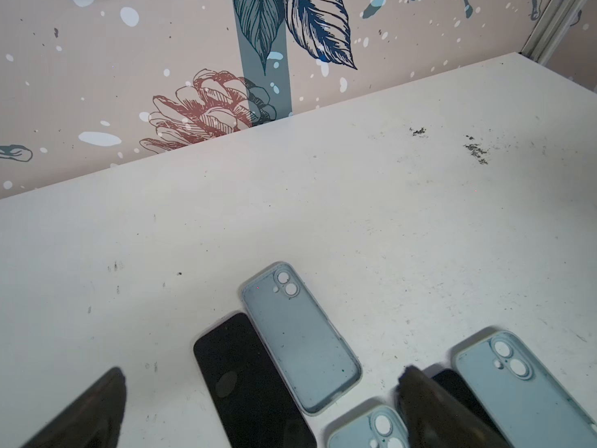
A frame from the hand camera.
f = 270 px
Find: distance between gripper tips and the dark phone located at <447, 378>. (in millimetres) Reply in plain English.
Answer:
The dark phone located at <447, 378> lies roughly 269 mm from the fingertips.
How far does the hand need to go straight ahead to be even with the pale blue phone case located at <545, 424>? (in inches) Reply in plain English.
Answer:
The approach-axis offset between the TCP and the pale blue phone case located at <545, 424> is 3.2 in.
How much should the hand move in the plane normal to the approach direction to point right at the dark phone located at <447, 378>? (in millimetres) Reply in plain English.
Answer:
In the gripper frame, pointing the fingers straight at the dark phone located at <447, 378> calls for a shift of 185 mm to the right and 159 mm down.
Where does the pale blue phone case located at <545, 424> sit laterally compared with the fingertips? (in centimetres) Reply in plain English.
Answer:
I need to move sideways to line up with the pale blue phone case located at <545, 424>, and the move is 26.0 cm to the right.
